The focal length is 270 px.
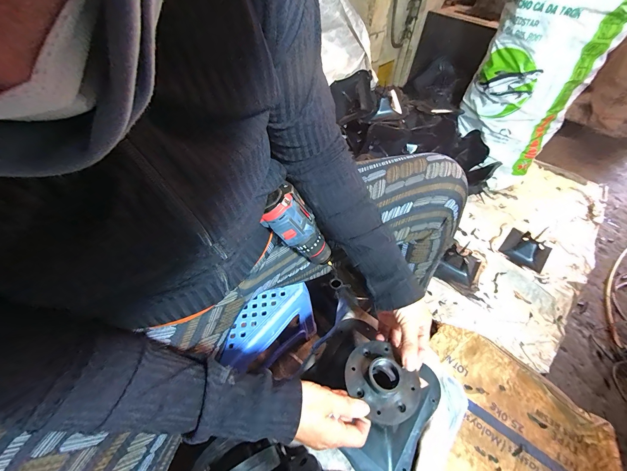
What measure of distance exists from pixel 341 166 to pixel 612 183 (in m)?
1.534

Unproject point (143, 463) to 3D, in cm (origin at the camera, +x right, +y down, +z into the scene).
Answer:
(-17.7, 23.8, 28.6)

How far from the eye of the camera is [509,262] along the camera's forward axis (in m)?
0.902

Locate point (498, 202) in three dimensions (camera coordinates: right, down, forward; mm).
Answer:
(751, -134, 1115)

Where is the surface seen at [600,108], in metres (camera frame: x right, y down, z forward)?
(1.462, -0.645, 1.399)

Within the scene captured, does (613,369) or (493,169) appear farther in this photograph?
(493,169)

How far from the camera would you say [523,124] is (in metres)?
1.010

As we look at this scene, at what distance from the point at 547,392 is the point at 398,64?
1534 millimetres

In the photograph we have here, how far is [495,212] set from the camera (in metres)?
1.084

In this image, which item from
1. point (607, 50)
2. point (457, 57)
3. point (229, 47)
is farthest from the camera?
point (457, 57)

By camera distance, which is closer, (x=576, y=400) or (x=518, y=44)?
(x=576, y=400)

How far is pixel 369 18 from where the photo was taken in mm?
1160

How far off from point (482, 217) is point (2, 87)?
1.233 metres

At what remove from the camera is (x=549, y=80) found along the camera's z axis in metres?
0.901

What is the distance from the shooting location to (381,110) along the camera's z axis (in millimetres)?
1141

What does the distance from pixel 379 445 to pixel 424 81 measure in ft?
4.917

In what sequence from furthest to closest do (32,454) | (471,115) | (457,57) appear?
(457,57), (471,115), (32,454)

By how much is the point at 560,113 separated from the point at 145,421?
1.435 m

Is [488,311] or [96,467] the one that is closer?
[96,467]

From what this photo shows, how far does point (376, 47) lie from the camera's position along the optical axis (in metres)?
1.268

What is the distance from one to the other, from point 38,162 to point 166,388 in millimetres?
258

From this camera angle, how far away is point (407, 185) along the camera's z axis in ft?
1.423

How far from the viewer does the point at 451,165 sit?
0.437 m
